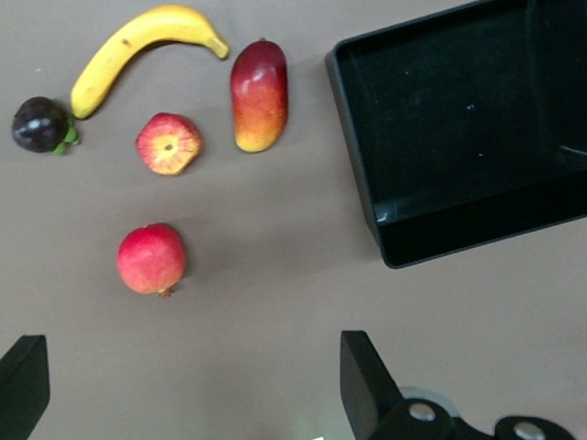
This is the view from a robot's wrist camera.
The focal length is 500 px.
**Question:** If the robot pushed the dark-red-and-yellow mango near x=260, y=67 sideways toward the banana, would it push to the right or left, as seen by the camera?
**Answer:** left

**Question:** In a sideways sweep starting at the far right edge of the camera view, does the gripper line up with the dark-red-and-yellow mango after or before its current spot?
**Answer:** before

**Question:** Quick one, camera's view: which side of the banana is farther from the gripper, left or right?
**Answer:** left

